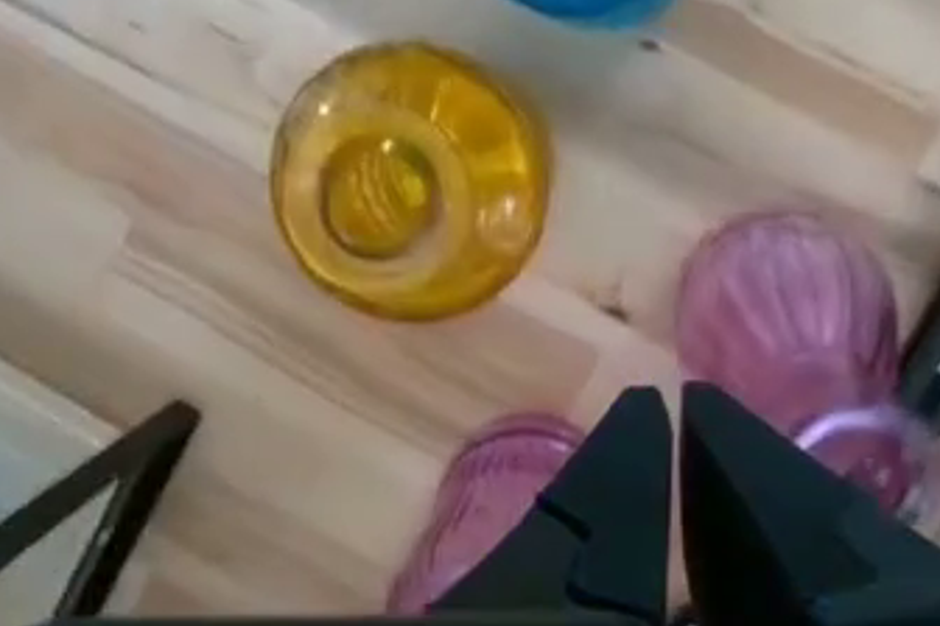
Is the gripper lined up with the yellow vase at <412, 160> to within 30 mm? (yes/no)
no

How much farther forward along the approach axis is the yellow vase at <412, 160> than the fingertips? Roughly is fine.
Looks like 111 mm.

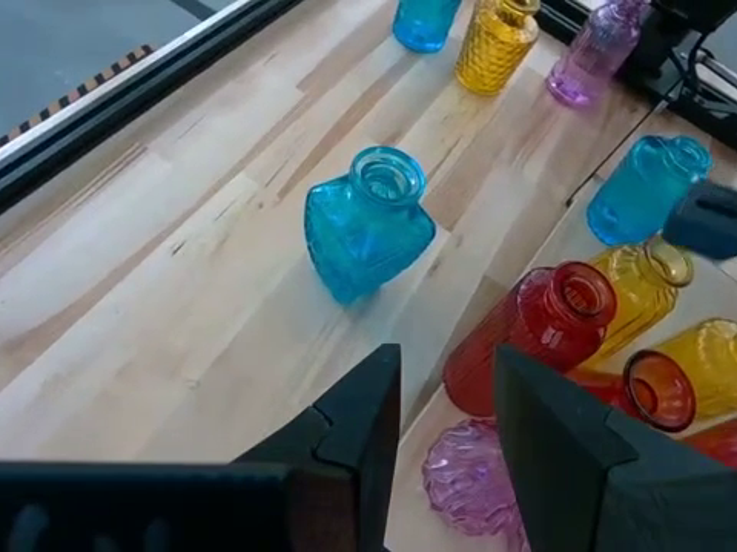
How much farther forward along the approach axis is the red vase at <550, 316> than the fingertips? Roughly is fine.
Looks like 121 mm.

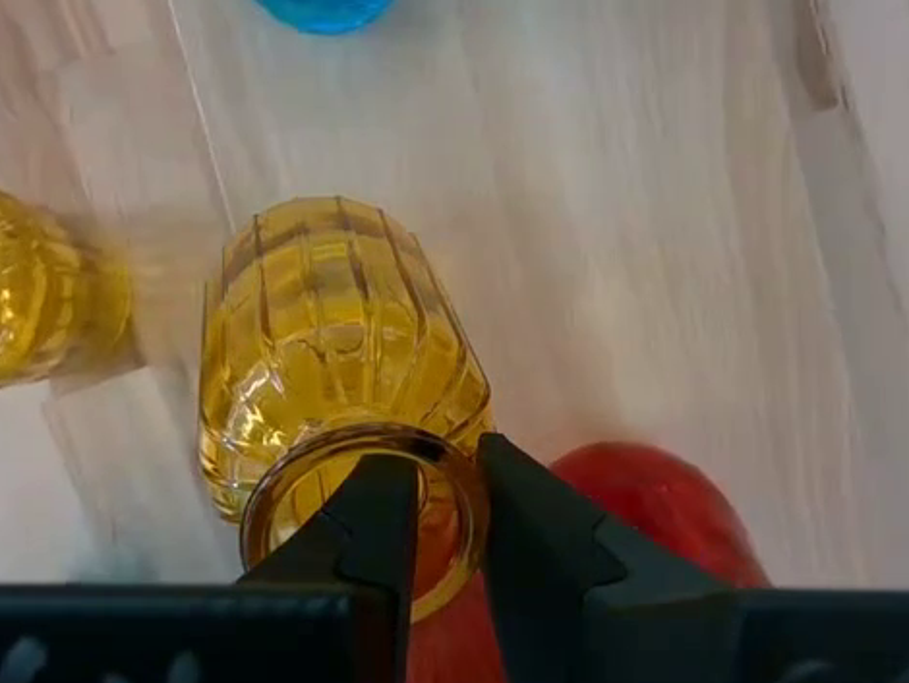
How much farther forward along the approach axis is the ribbed red vase at <633, 476> than the fingertips? Roughly is fine.
Looks like 63 mm.

